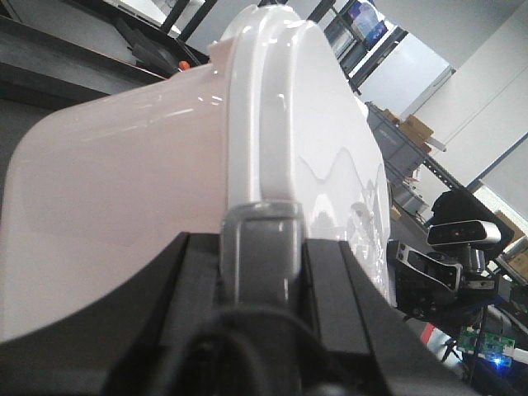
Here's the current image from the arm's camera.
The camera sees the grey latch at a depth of 9.7 cm.
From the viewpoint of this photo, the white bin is 15.2 cm away.
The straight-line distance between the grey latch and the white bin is 7.6 cm.
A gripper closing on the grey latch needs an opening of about 1.9 cm.
